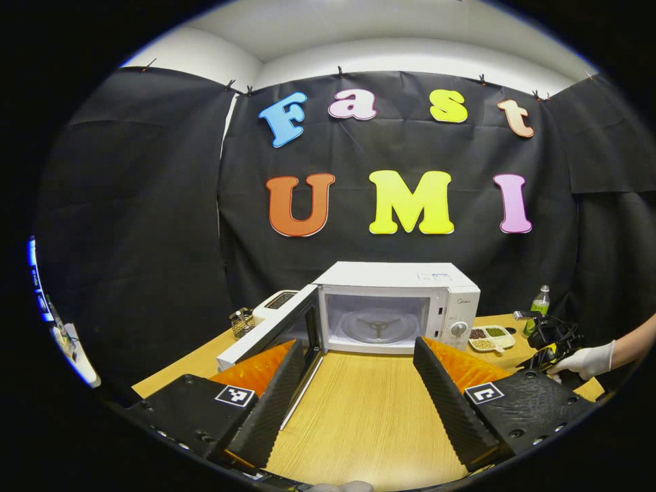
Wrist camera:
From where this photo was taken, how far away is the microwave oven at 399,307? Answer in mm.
around 691 millimeters
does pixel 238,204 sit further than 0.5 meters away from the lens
yes
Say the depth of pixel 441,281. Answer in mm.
around 487 millimeters
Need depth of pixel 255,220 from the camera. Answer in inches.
around 38.1 inches
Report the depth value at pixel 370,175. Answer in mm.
around 880 millimeters
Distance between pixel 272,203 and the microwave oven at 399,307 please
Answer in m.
around 0.728 meters
